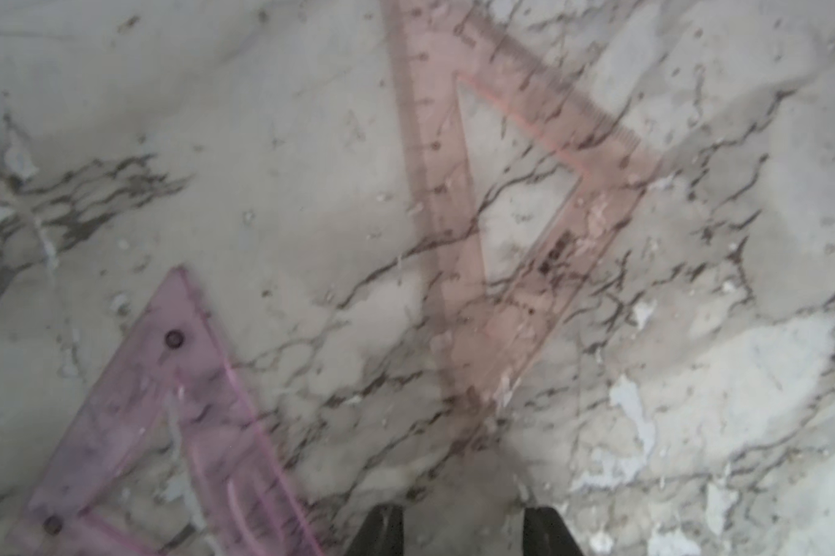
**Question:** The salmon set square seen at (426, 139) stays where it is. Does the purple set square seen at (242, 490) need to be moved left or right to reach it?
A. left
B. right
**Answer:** B

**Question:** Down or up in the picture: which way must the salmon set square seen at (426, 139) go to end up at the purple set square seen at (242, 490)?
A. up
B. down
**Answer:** B

